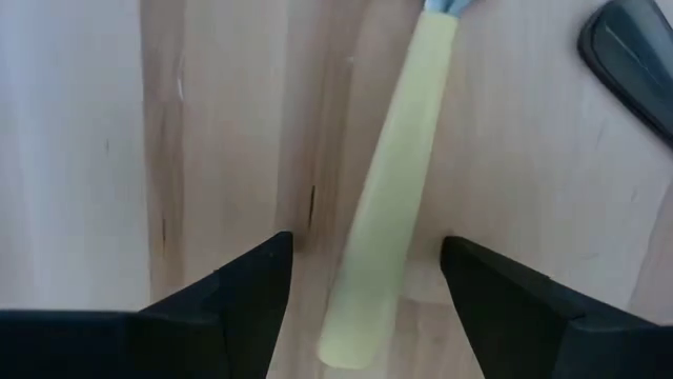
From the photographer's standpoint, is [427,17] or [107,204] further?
[107,204]

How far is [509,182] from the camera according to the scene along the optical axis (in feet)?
0.308

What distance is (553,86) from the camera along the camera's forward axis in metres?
0.086

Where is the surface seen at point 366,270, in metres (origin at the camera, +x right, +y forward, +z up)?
(0.008, 0.098, -0.022)

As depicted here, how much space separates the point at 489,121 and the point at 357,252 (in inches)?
1.99

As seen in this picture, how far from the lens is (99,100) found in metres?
0.095

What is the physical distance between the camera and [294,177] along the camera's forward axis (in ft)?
0.322

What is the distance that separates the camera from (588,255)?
3.79 inches

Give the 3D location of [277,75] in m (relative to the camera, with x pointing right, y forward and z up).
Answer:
(-0.017, 0.091, 0.032)

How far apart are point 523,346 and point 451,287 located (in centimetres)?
3.2

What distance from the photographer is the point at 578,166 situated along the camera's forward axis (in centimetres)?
9.0

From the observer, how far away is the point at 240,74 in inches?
3.61

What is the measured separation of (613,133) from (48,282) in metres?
0.176

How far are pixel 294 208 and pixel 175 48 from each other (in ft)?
0.179

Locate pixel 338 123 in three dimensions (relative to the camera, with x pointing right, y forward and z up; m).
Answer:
(0.000, 0.094, 0.019)

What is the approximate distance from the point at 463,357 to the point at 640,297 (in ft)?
0.178

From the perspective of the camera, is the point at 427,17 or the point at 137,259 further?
the point at 137,259

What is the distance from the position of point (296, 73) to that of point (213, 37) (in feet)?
0.077

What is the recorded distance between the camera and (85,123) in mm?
97

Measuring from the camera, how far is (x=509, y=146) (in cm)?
9.1
